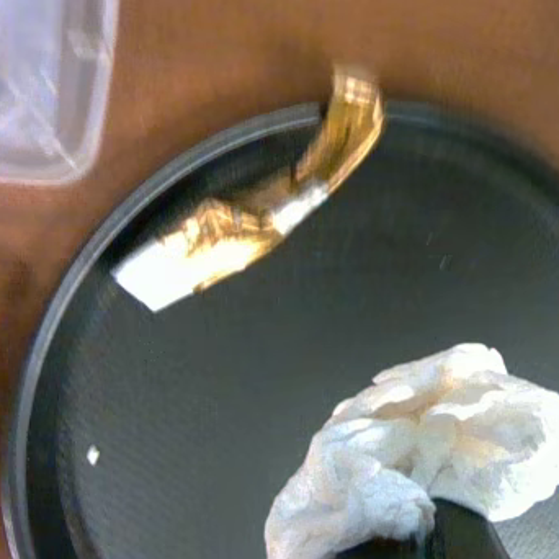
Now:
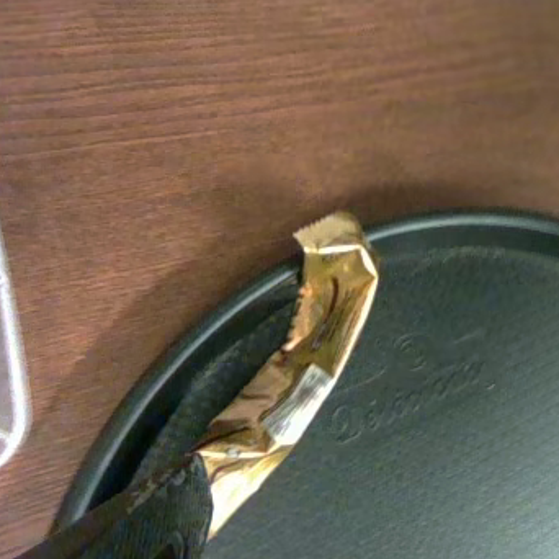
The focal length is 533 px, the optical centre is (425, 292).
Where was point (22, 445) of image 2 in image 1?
[86, 176]
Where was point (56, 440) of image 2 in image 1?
[108, 184]
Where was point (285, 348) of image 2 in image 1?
[295, 165]
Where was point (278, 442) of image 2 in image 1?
[272, 224]
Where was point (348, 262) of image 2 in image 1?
[362, 115]
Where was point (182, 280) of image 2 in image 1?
[235, 102]
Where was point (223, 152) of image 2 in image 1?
[294, 21]
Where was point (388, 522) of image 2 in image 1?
[332, 333]
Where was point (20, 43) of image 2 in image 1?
out of view
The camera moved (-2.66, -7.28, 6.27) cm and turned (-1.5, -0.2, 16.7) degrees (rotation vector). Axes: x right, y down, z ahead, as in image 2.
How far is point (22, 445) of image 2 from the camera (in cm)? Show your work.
Match in image 1: (86, 176)
Lens distortion: too large to triangulate
Depth ≈ 20.5 cm
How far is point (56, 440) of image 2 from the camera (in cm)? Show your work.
Match in image 1: (108, 184)
Lens distortion: small
Corrected for the turn = (108, 184) rotated by (1.5, 0.2, -16.7) degrees = (90, 266)
Shift in y = 266 - 440 = -174 px
Pixels from centre = 266 - 292 = -26 px
Depth = (focal length * move down - pixels from centre * move ahead) / shift = (533 * (-7.28) - (-26) * 6.27) / (-174) = (-3880.24 - (-163.02)) / (-174) = -3717.22 / (-174) = 21.4 cm
